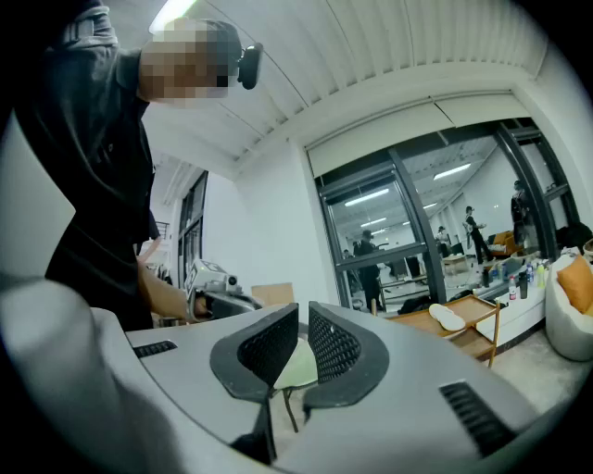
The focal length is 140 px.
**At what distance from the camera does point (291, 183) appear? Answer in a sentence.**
In camera coordinates, point (291, 183) has a depth of 1.44 m.

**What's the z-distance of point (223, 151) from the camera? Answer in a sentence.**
Relative to the camera, point (223, 151) sits at a depth of 1.75 m.

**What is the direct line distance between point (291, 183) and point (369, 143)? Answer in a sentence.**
The estimated distance from point (369, 143) to point (291, 183) is 0.96 m.

